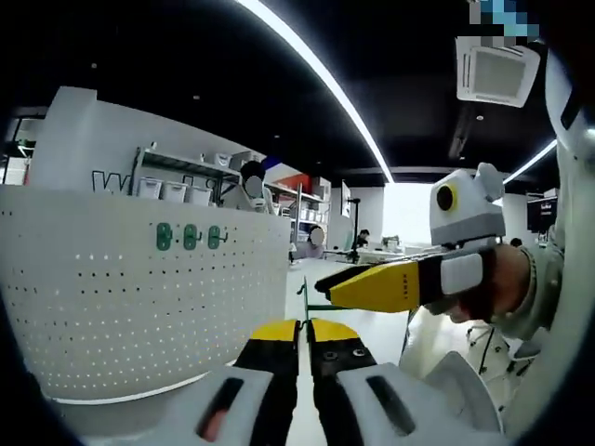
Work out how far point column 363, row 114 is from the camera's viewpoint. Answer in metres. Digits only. 2.64
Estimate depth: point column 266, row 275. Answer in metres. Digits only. 0.48
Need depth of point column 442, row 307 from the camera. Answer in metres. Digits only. 0.10
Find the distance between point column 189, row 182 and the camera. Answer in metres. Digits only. 2.62
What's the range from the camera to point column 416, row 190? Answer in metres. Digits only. 5.03
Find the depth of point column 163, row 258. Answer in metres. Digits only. 0.26
